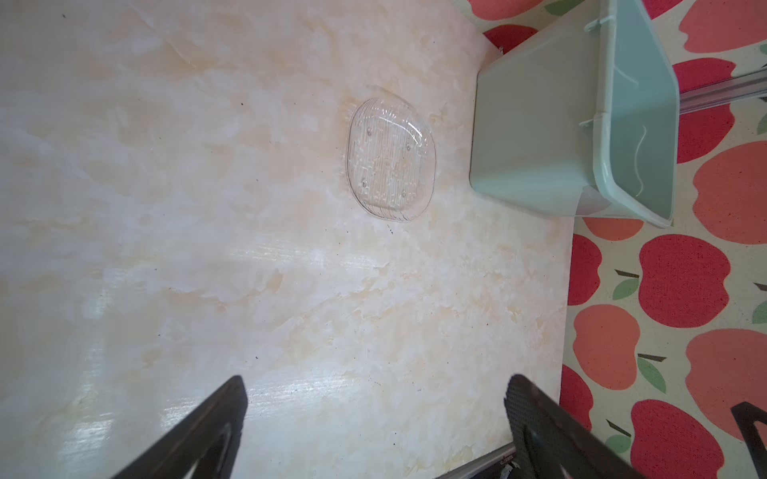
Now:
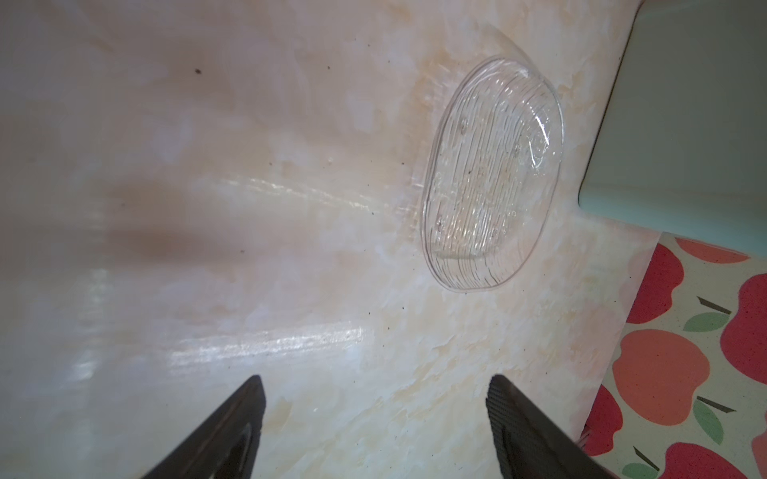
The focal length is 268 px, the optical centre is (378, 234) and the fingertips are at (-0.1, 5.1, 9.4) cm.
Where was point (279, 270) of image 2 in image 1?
[274, 193]
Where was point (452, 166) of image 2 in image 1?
[367, 152]
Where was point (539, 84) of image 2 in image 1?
[413, 112]
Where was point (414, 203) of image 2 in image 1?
[346, 169]
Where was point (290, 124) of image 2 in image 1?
[278, 126]
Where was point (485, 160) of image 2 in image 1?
[387, 151]
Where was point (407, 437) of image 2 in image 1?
[365, 335]
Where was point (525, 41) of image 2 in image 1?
[400, 92]
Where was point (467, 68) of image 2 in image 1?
[365, 103]
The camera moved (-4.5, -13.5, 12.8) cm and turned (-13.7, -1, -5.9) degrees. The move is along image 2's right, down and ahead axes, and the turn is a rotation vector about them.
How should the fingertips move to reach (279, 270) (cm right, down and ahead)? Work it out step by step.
Same point in image 1: (274, 193)
Lens distortion: small
With the camera's turn undone = (274, 193) rotated by (13.7, 1, 5.9) degrees = (280, 113)
Shift in y = 113 - 270 = -157 px
Pixels from centre = 113 - 234 = -121 px
Depth = (focal length * move down - pixels from centre * move ahead) / shift = (268 * (-13.5) - (-121) * 12.8) / (-157) = (-3618 - (-1548.8)) / (-157) = -2069.2 / (-157) = 13.2 cm
Right of the camera = (x - centre x) * depth / focal length = (279 - 378) * 13.2 / 268 = -4.9 cm
Down from the camera = (y - centre y) * depth / focal length = (270 - 234) * 13.2 / 268 = 1.8 cm
From the fingertips = (right, down, depth) - fingertips = (-4.9, 1.8, 13.2) - (-0.1, 5.1, 9.4) = (-4.8, -3.3, 3.8) cm
If I closed now, would that point be between the fingertips? no
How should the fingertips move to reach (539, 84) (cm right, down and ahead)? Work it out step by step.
Same point in image 1: (413, 112)
Lens distortion: small
With the camera's turn undone = (413, 112) rotated by (13.7, 1, 5.9) degrees = (442, 28)
Shift in x = 442 - 539 = -97 px
Pixels from centre = 442 - 378 = 64 px
Depth = (focal length * move right - pixels from centre * move ahead) / shift = (268 * (-4.5) - 64 * 12.8) / (-97) = (-1206 - 819.2) / (-97) = -2025.2 / (-97) = 20.9 cm
Right of the camera: about 12.6 cm
Down from the camera: about -10.9 cm
From the fingertips = (right, down, depth) - fingertips = (12.6, -10.9, 20.9) - (-0.1, 5.1, 9.4) = (12.7, -16.0, 11.5) cm
If I closed now, would that point be between the fingertips? no
